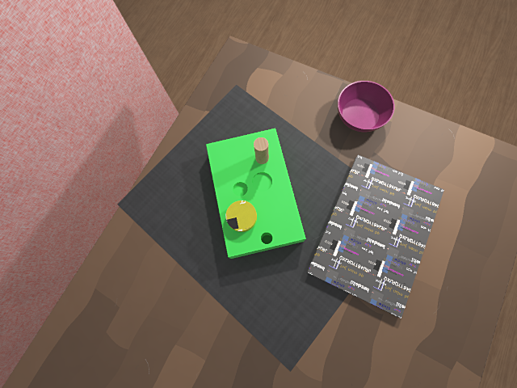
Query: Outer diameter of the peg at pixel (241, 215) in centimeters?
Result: 4 cm
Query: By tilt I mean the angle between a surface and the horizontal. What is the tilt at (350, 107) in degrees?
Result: 1 deg
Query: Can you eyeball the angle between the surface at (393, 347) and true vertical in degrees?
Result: 90 deg
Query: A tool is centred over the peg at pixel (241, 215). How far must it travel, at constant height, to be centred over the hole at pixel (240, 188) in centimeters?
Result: 4 cm
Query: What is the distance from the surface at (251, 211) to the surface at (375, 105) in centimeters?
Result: 29 cm
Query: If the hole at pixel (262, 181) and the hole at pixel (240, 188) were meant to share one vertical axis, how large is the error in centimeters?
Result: 4 cm
